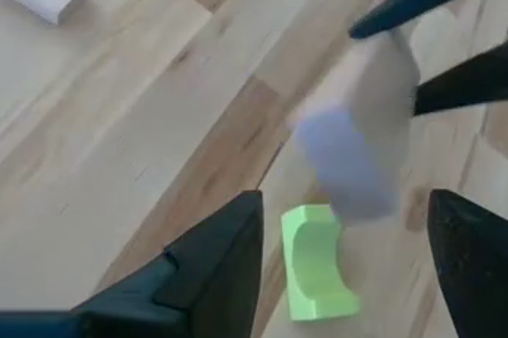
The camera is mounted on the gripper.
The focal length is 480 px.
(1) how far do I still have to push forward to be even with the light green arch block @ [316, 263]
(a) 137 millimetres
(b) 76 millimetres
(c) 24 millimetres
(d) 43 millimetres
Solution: a
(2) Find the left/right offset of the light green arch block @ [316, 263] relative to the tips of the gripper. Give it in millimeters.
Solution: Left 6 millimetres.
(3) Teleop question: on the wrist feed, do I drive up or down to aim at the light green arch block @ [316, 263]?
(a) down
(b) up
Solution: a
